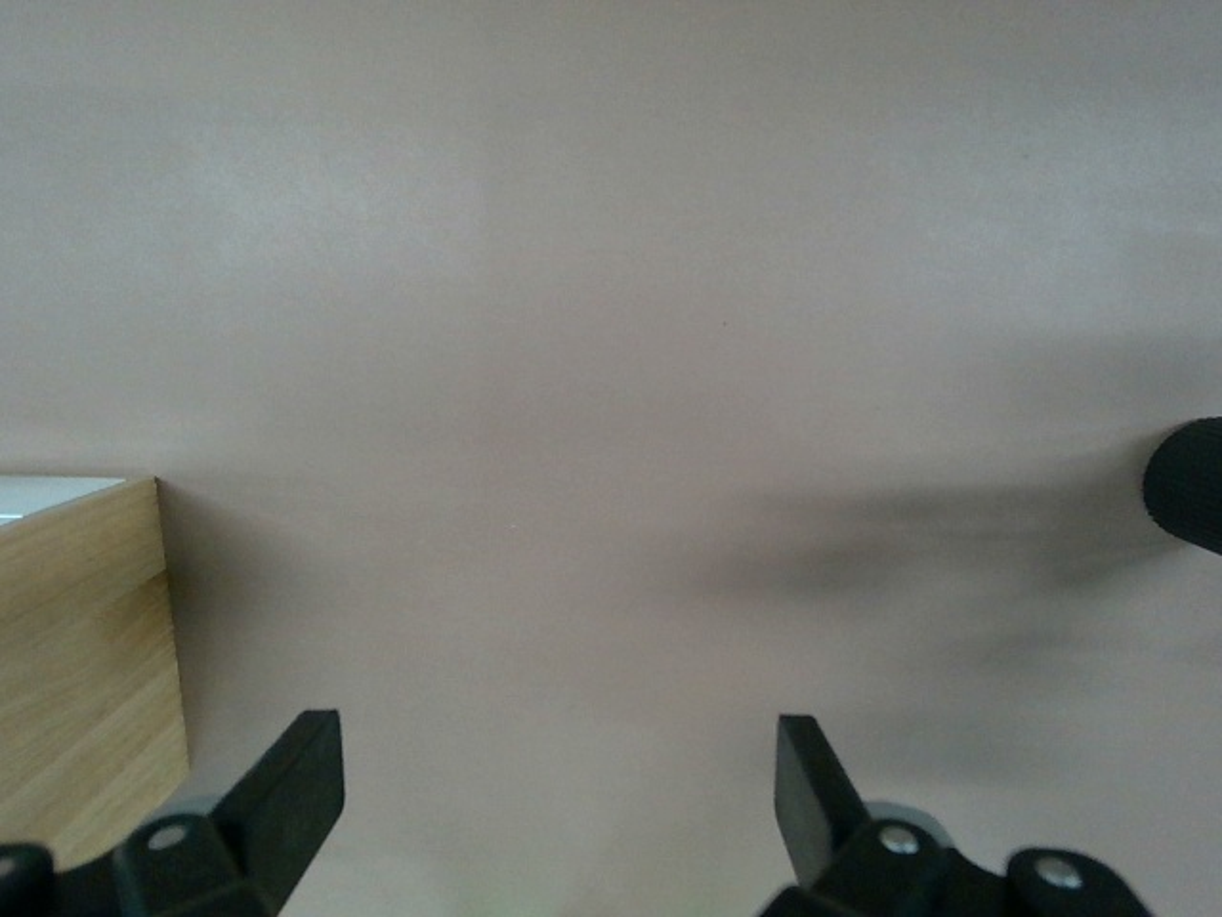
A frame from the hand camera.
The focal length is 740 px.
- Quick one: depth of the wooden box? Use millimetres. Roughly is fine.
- 497 mm
